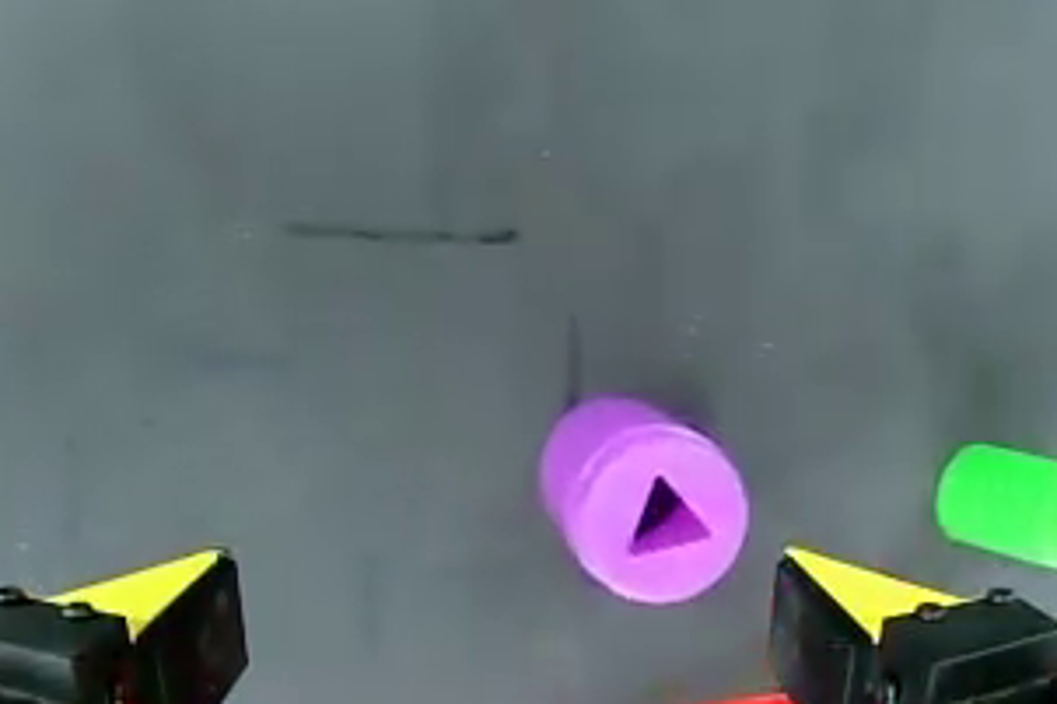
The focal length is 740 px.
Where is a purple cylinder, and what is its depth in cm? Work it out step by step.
Location: (649, 506)
Opposite edges: (598, 584), (678, 424)
Size in the image = √((678 - 598)² + (584 - 424)²) = 179 px
True size ≈ 3.1 cm
Distance from the camera = focal length × true size / size in the image = 740 × 3.1 / 179 = 12.8 cm
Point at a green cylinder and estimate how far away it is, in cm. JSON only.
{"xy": [1006, 502], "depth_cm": 14.9}
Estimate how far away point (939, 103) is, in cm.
17.7
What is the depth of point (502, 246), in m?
0.171
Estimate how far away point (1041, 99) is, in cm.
17.8
